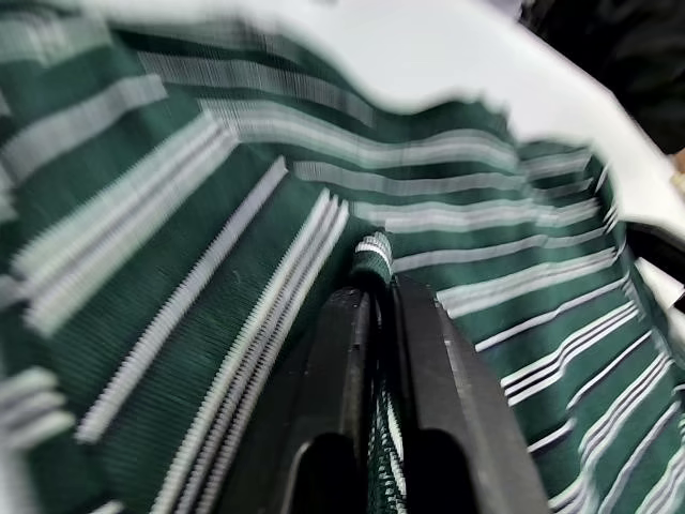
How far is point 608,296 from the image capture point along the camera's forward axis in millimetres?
182

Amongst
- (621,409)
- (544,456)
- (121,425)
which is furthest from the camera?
(621,409)

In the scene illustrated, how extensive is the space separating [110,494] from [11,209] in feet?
0.229

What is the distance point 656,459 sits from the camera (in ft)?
0.492

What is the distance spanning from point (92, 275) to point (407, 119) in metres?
0.137

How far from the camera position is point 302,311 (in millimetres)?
88

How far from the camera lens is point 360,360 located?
0.063 m

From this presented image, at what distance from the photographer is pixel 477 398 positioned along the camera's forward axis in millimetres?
56

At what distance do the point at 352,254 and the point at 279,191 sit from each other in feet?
0.099

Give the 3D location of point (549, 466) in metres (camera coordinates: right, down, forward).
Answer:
(0.064, 0.063, 0.106)

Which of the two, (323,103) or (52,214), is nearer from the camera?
(52,214)

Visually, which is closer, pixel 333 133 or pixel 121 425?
pixel 121 425

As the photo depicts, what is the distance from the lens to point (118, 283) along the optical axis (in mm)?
75

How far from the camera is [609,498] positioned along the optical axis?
12.9cm

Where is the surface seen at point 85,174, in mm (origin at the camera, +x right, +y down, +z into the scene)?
(-67, -25, 80)

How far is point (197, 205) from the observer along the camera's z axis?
0.088 metres

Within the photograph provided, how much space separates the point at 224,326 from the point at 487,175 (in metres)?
0.140

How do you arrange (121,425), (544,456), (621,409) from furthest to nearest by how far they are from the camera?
(621,409) → (544,456) → (121,425)

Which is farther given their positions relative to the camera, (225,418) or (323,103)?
(323,103)

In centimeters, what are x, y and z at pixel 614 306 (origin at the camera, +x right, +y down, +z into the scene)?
(14.6, 1.8, 18.1)

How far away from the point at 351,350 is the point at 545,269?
5.14 inches

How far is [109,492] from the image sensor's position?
71mm
